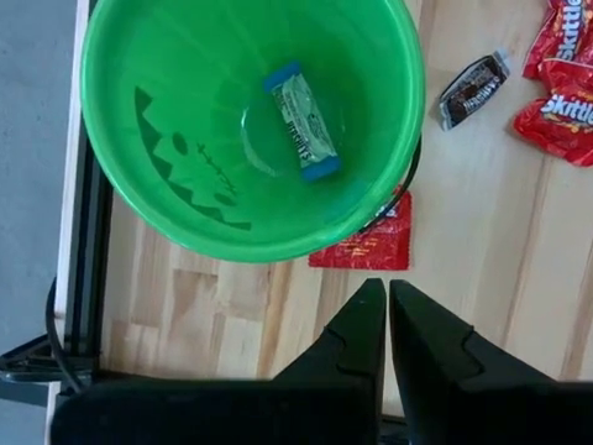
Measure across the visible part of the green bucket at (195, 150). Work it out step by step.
True span ≈ 16.3 cm
Edges: (88, 131), (419, 131)
Span in pixels = 419 − 88 = 331 px
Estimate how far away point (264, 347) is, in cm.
35.0
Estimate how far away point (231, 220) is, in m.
0.236
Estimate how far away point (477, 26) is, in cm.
31.4
